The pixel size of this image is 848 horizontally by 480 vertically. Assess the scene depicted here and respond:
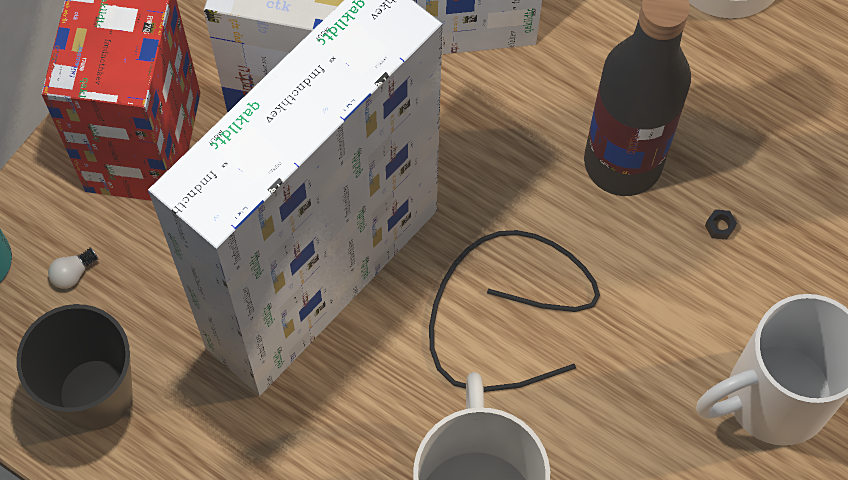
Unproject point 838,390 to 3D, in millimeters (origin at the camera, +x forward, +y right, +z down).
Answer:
(1178, 288, 105)

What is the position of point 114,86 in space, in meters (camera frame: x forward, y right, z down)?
(1.117, -0.204, -0.101)

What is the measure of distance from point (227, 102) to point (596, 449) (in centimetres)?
36.6

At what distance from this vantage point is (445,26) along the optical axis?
4.165 feet

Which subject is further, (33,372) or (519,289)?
(519,289)

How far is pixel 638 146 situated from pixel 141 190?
1.194ft

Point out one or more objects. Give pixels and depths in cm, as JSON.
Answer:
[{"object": "mug", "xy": [480, 445], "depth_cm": 117.0}]

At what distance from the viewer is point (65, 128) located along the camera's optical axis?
116.1 centimetres

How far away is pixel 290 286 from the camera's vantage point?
109.6 cm

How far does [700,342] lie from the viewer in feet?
4.02

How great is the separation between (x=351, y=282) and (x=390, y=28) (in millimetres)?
261

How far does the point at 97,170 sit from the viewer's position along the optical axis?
122.3 cm

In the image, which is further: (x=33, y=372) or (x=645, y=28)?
(x=33, y=372)

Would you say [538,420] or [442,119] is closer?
[538,420]

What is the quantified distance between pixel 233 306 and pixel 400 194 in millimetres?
176

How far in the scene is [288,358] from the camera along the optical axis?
1.20 m

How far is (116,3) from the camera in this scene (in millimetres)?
1140

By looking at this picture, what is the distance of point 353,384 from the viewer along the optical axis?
3.972ft
